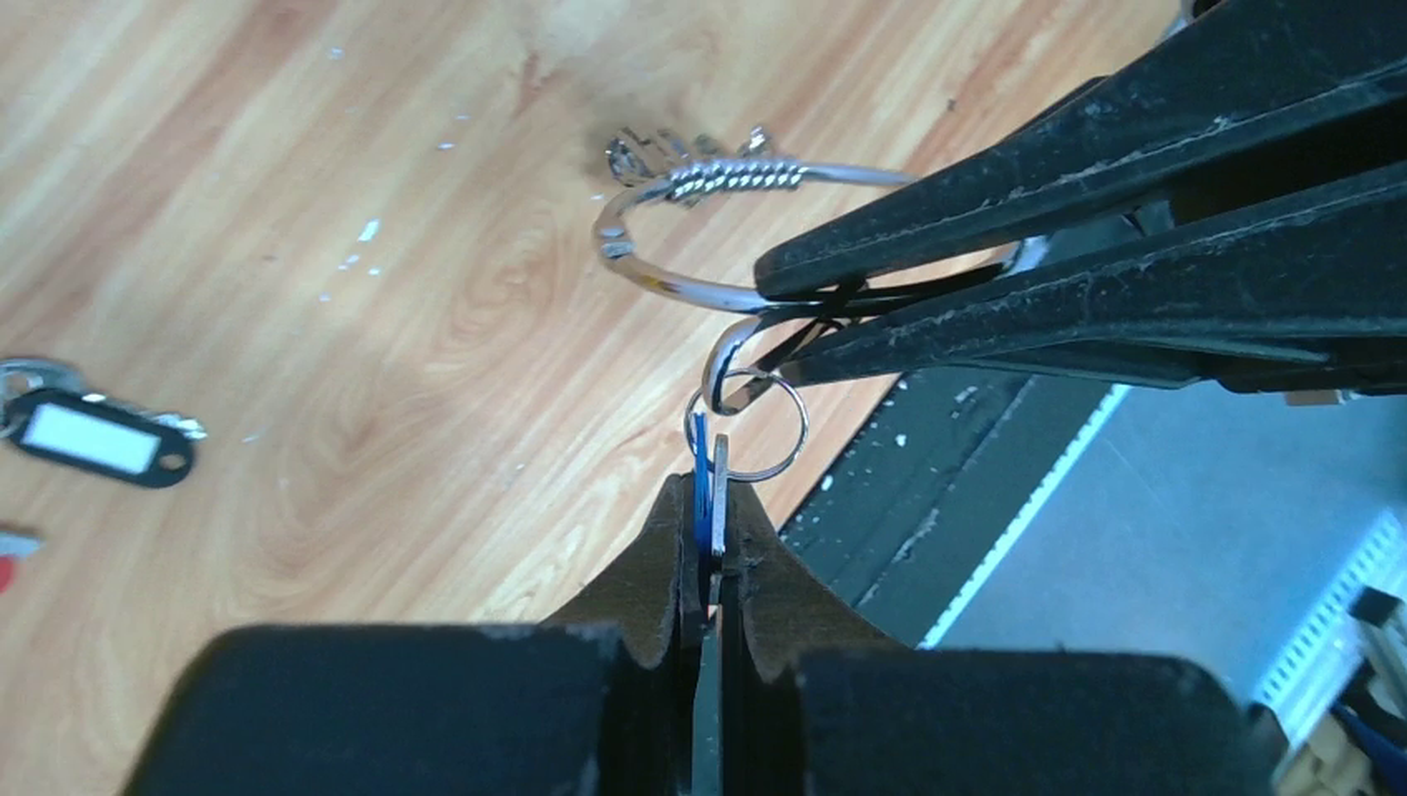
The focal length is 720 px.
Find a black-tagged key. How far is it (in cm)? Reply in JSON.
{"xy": [75, 431], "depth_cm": 21.6}
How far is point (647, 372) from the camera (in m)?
0.29
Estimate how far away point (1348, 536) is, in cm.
55.9
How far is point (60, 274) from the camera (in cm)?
20.9
